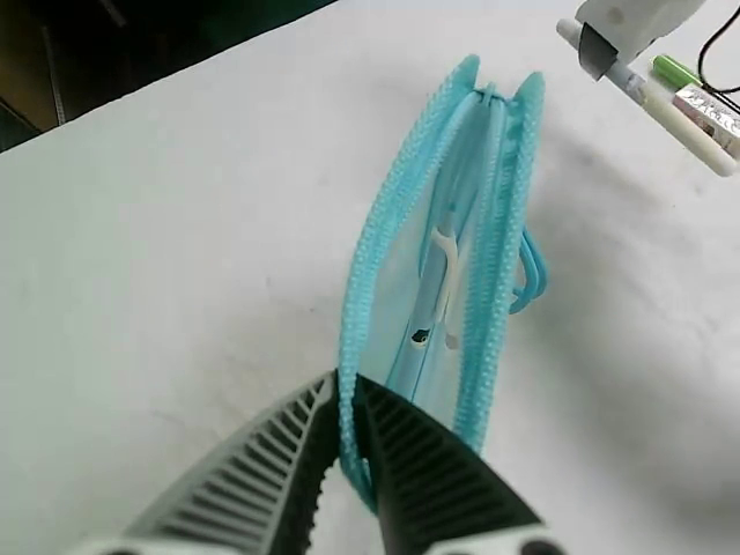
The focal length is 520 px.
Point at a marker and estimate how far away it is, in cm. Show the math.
Position in the image: (682, 75)
Edges: (654, 58), (689, 83)
Span in pixels = √((689 - 654)² + (83 - 58)²) = 43 px
True span ≈ 2.5 cm
Depth = focal length × true span / span in pixels = 520 × 2.5 / 43 = 30.2 cm
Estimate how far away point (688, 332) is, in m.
0.274
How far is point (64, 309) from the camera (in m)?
0.338
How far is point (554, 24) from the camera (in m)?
0.341
